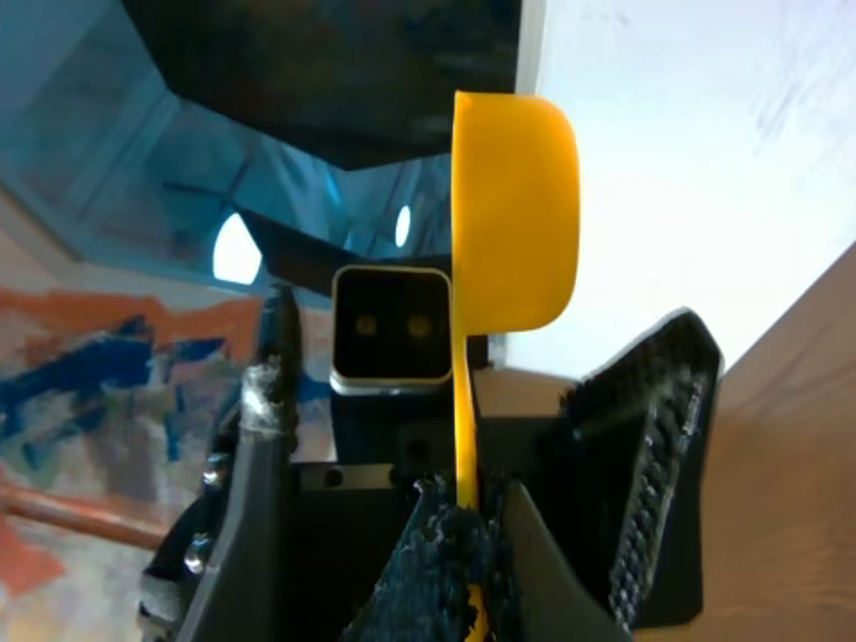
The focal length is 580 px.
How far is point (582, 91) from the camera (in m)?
0.524
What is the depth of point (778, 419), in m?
0.695
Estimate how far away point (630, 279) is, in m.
0.749
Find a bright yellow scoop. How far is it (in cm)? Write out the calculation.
Pixel: (516, 177)
Edges: (453, 300), (567, 300)
Size in the image = 567 - 453 = 114 px
True size ~ 2.4 cm
Depth = focal length * true size / size in the image = 580 * 2.4 / 114 = 12.2 cm
